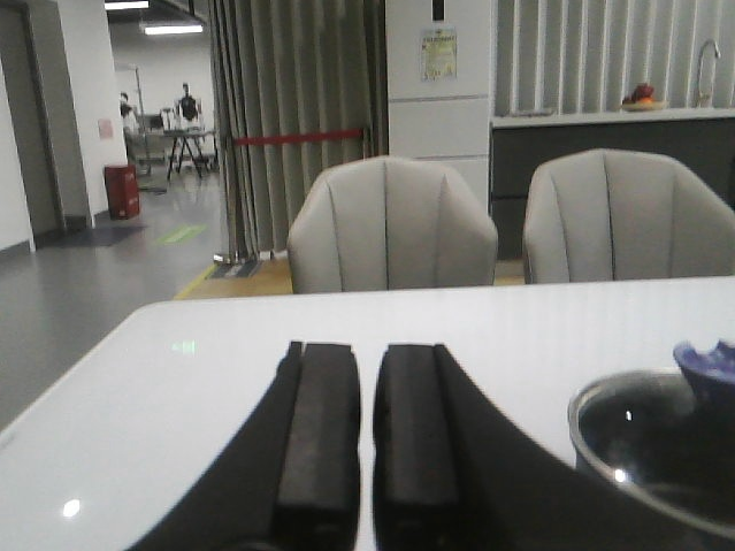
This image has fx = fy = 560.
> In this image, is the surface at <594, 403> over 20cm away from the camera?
Yes
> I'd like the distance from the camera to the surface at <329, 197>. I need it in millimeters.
1293mm
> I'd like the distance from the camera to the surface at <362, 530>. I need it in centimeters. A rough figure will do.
39cm
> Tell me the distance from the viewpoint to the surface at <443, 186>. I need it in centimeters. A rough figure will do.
130cm
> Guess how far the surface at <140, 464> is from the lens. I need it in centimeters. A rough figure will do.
49cm
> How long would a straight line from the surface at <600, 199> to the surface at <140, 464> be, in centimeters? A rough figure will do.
115cm
